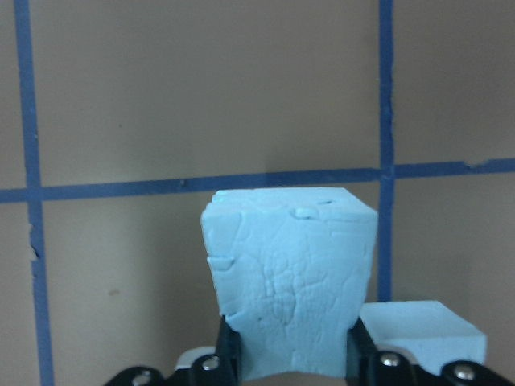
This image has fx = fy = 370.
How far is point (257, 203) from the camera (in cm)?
14.1
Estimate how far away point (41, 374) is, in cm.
26.3
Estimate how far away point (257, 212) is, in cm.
12.8
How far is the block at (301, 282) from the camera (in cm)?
13.1
